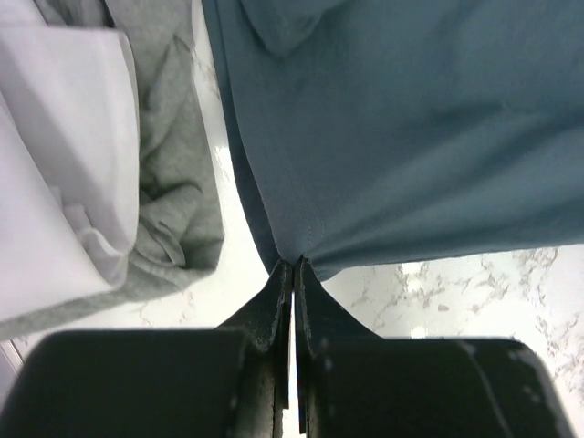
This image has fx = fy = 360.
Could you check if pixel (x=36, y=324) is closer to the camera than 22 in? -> Yes
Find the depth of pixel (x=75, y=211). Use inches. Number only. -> 8.2
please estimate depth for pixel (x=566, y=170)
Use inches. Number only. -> 9.7
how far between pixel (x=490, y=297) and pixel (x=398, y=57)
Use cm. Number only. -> 22.0
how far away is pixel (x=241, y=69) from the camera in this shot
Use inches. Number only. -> 9.2
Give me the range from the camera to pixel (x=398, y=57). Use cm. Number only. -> 24.1
